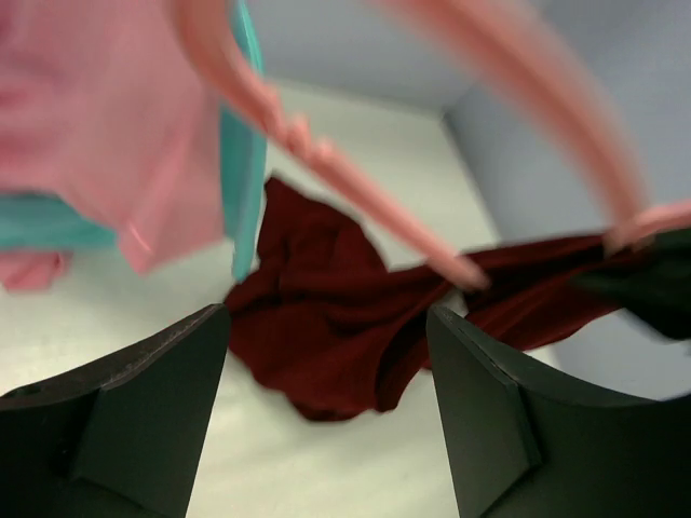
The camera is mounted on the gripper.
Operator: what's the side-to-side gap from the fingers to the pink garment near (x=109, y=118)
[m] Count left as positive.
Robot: 0.133
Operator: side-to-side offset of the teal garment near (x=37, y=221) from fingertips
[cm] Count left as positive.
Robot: 26.5
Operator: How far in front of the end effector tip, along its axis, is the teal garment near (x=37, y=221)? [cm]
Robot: 18.1
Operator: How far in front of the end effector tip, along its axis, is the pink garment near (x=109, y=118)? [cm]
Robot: 14.2
